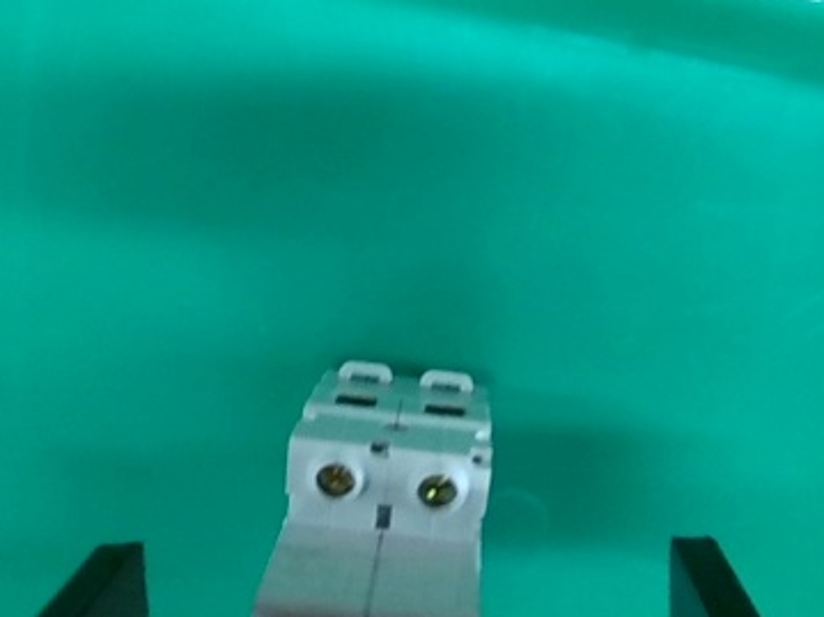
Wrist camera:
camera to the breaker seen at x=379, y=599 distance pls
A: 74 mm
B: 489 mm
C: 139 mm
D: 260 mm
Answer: C: 139 mm
